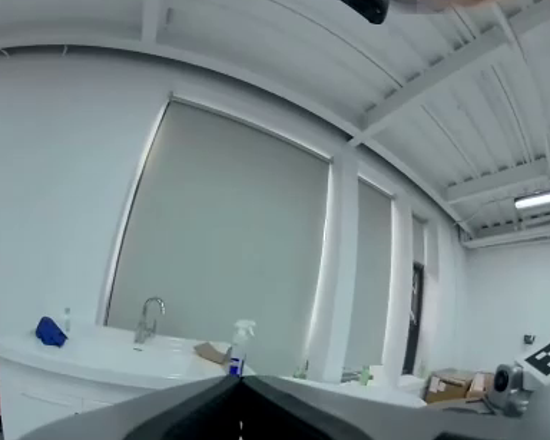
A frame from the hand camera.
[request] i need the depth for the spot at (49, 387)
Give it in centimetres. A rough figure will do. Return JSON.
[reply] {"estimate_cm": 33}
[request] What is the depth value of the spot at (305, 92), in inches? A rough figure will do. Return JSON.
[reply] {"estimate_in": 72}
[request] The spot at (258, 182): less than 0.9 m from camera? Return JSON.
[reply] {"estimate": false}
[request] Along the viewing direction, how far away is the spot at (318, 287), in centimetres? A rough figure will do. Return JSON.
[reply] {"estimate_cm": 178}
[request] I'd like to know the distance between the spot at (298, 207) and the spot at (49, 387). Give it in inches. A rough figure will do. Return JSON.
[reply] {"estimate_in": 76}
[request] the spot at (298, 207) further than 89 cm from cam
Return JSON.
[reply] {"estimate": true}
